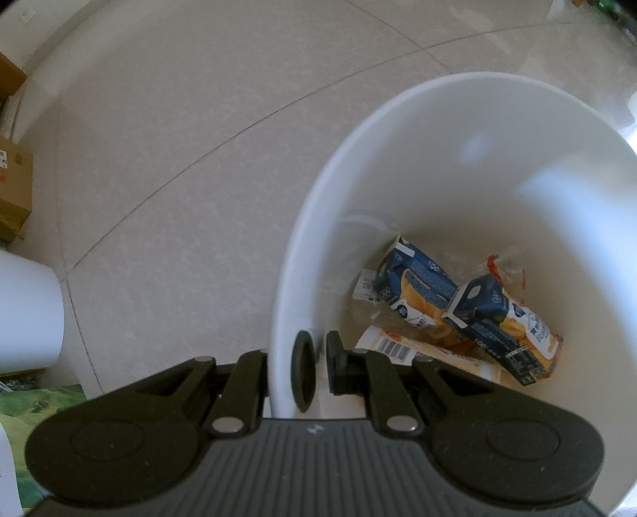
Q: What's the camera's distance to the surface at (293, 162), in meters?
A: 0.322 meters
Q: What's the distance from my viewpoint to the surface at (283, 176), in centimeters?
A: 32.0 centimeters
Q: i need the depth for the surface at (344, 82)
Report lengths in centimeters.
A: 33.3 centimeters
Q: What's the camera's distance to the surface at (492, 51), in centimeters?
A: 31.7 centimeters
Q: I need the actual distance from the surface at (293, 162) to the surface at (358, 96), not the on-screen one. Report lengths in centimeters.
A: 12.7 centimeters
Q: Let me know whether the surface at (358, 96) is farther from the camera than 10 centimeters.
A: Yes
